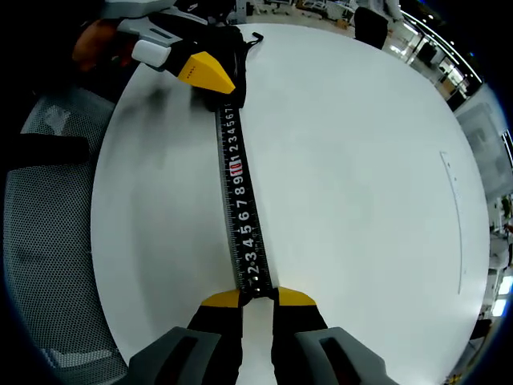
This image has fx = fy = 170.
Range to the tape measure at 241,214?
Options: 23.7 cm | 85.4 cm | 45.0 cm | 12.5 cm
12.5 cm
What's the tape measure at 241,214's width?
Options: 2.3 cm | 1.2 cm | 4.5 cm
2.3 cm
